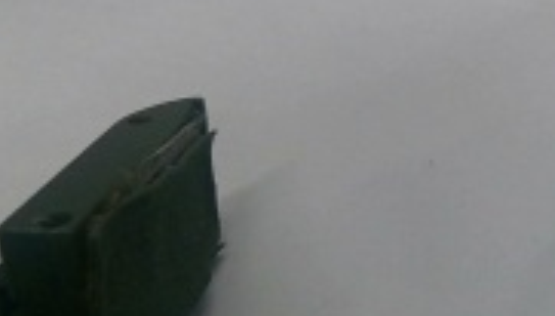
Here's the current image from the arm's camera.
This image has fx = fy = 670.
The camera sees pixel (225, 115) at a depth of 123 millimeters.
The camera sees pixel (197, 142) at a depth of 89 millimeters.
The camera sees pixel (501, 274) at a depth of 98 millimeters.
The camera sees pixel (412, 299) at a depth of 98 millimeters.
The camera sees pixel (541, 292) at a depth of 95 millimeters.
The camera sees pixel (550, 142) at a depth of 109 millimeters.
